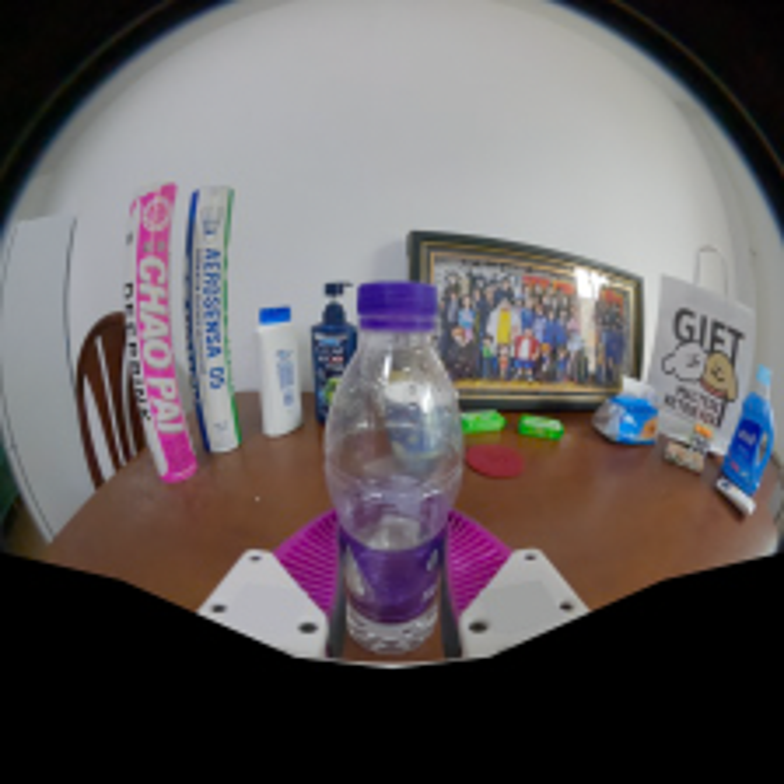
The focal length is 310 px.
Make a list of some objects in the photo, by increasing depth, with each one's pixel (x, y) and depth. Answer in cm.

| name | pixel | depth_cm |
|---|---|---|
| pink shuttlecock tube | [148, 285] | 24.5 |
| white bottle | [274, 337] | 42.2 |
| red round coaster | [495, 460] | 42.3 |
| blue tissue pack | [624, 418] | 43.7 |
| blue bottle | [334, 341] | 46.2 |
| green packet | [547, 428] | 47.9 |
| green packet | [481, 421] | 50.9 |
| framed group photo | [530, 327] | 57.2 |

